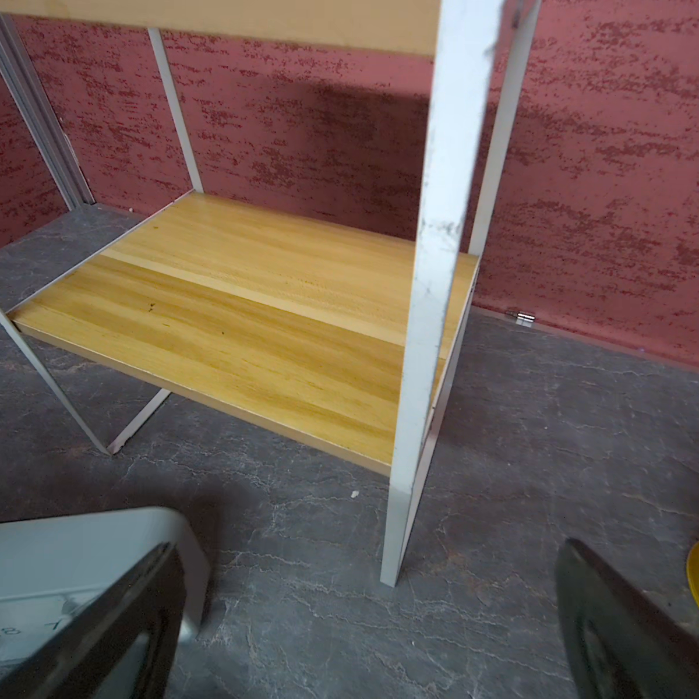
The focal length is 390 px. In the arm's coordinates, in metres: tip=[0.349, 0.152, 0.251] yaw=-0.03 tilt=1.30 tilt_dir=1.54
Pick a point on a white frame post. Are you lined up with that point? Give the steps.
White frame post: at (449, 212)
Where the gripper would land, going straight down: below the picture
Offset right in the picture ≈ 0.022 m
Offset up in the picture ≈ 0.060 m
Picture right, in the arm's axes = (cos(yaw), sin(yaw)) = (cos(-0.03), sin(-0.03)) = (1.000, -0.030)
Picture up, in the arm's axes = (-sin(yaw), cos(yaw)) = (0.030, 1.000)
Move = offset right × picture right + offset up × picture up = 0.022 × (1.000, -0.030) + 0.060 × (0.030, 1.000) = (0.024, 0.059) m
New position = tip + move = (0.349, 0.152) + (0.024, 0.059) = (0.373, 0.211) m
Distance to move = √(0.024² + 0.059²) = 0.064 m
Lined up (within 0.02 m)? 0.064 ≥ 0.02, so no
